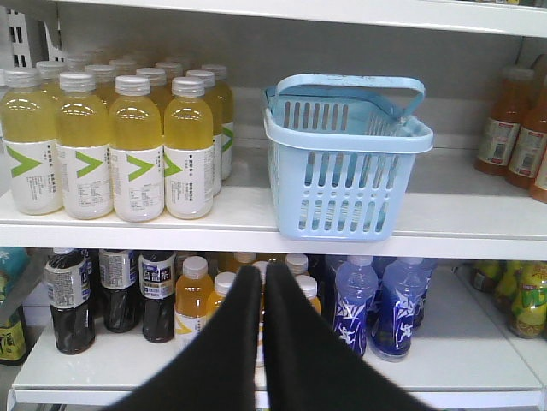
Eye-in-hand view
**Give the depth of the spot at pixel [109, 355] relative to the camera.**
72.7 cm

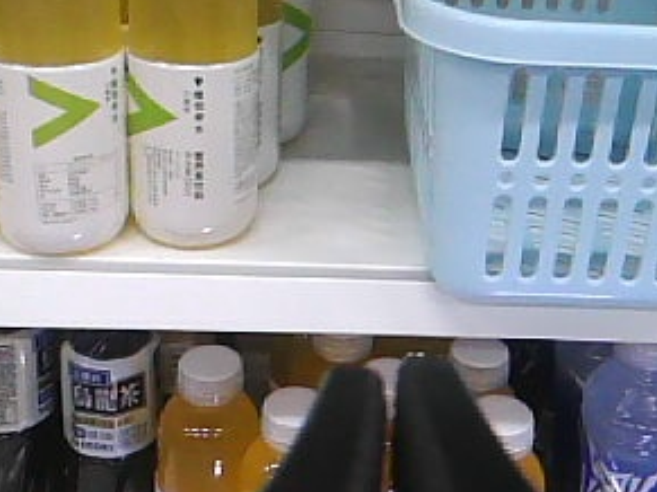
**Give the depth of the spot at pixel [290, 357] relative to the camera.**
74.3 cm

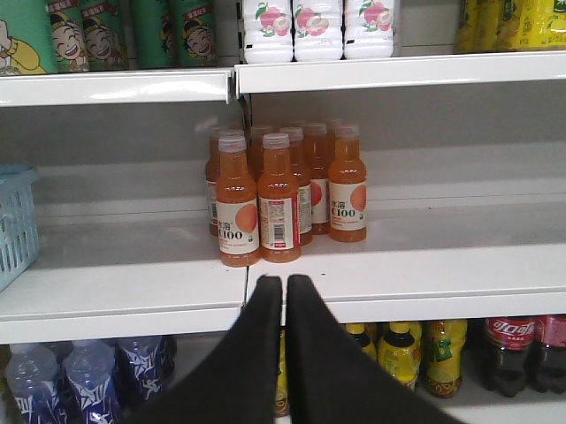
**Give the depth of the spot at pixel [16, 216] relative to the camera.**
65.1 cm

